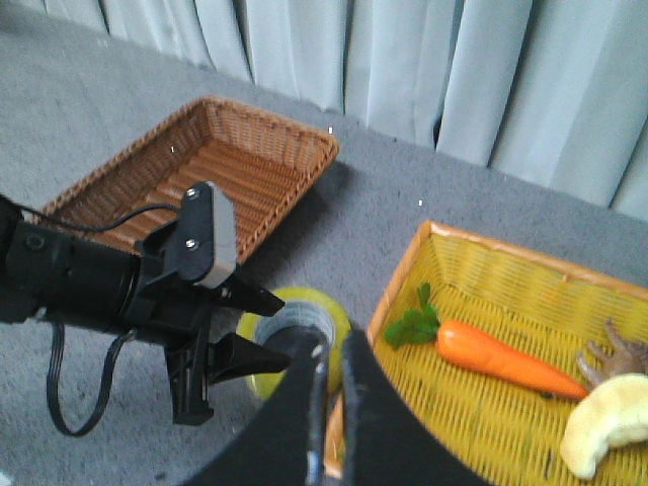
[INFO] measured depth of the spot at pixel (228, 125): 70.5 centimetres.
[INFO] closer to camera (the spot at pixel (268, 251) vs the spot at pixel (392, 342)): The spot at pixel (392, 342).
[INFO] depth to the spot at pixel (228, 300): 39.7 centimetres.
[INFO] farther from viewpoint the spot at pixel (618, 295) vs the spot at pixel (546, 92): The spot at pixel (546, 92).
